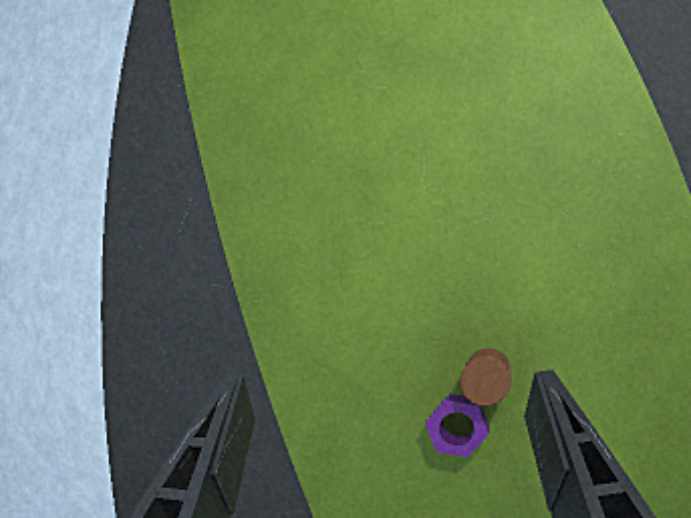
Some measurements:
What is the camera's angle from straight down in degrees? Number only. 18
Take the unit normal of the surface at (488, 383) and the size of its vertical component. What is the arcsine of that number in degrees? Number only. 90
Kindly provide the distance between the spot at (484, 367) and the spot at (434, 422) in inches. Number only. 1.9
